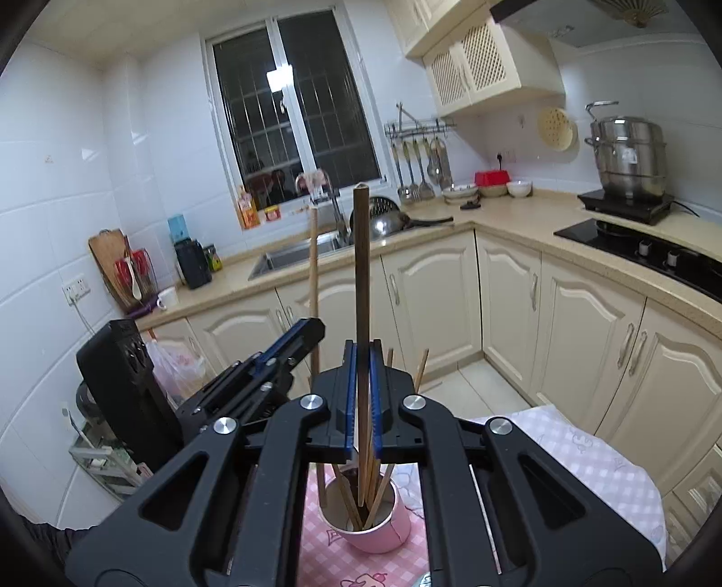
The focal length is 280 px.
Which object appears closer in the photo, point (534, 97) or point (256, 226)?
point (534, 97)

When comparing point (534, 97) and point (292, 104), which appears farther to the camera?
point (292, 104)

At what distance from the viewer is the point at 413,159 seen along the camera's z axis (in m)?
1.532

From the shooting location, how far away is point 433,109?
1.447 metres

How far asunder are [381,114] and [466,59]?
1.979 feet

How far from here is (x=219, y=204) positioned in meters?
1.380

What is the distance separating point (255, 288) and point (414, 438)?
1.047 meters

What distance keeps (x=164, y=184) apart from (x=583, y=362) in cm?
206.4

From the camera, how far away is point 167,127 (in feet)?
3.717

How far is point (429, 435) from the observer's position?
2.50 inches

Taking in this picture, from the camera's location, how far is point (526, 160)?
4.187ft

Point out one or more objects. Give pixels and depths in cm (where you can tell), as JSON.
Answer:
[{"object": "sink", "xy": [289, 257]}, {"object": "steel pot", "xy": [630, 157]}, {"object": "beige counter", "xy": [520, 216], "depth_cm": 101.2}, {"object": "black hob", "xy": [640, 249]}, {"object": "pink checked cloth", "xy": [586, 451]}, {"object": "wok", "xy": [387, 221], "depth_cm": 119.9}]

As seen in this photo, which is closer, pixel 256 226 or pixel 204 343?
pixel 204 343

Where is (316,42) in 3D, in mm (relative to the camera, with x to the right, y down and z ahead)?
(-294, -1457, 1249)

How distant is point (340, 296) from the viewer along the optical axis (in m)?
1.100

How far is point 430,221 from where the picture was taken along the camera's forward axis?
1.128 m

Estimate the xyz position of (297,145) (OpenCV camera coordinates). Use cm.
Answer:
(-38.9, -77.2, 146.7)

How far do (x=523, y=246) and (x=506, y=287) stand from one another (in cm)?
22.8
